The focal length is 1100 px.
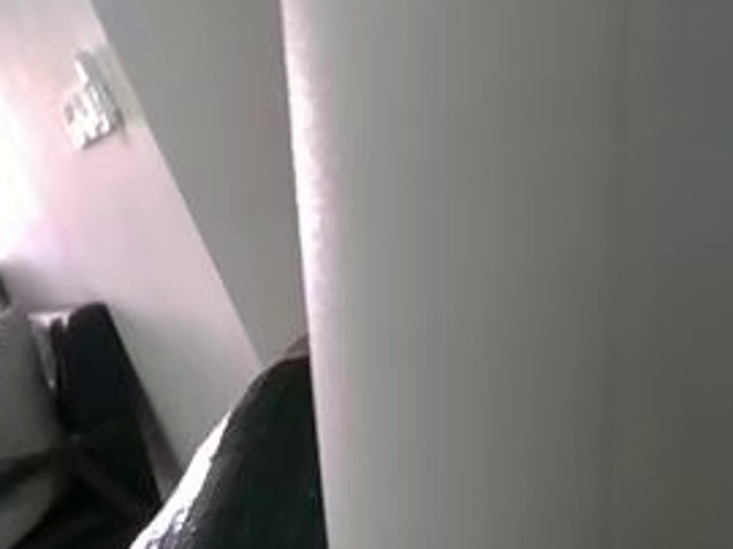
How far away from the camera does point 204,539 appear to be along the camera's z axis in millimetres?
62

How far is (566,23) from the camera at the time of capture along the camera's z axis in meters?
0.059

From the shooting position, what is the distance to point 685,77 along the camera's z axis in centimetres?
5.8

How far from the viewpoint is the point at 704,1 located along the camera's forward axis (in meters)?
0.057
